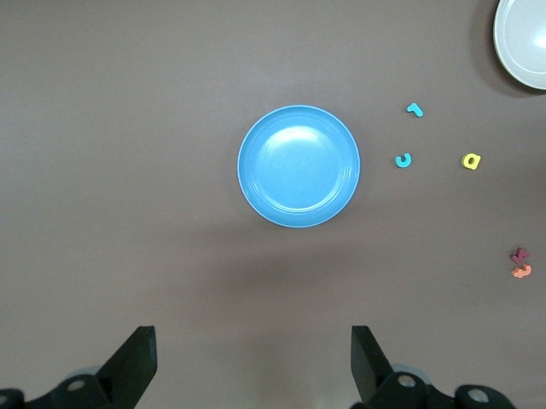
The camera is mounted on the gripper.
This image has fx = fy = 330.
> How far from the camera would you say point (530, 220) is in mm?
The photo places point (530, 220) at a depth of 571 mm.
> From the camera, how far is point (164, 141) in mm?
Relative to the camera, point (164, 141) sits at a depth of 548 mm.
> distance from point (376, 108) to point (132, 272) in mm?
The direct distance between point (376, 108) and point (132, 272) works out to 508 mm.
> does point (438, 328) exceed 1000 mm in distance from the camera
no
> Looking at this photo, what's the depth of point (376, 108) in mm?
The camera sees point (376, 108) at a depth of 538 mm.
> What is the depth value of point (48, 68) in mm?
The estimated depth of point (48, 68) from the camera is 527 mm.
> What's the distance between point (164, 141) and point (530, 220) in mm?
A straight line from point (164, 141) to point (530, 220) would be 643 mm long.
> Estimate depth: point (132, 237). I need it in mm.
From where the picture was taken, point (132, 237) is about 579 mm away.
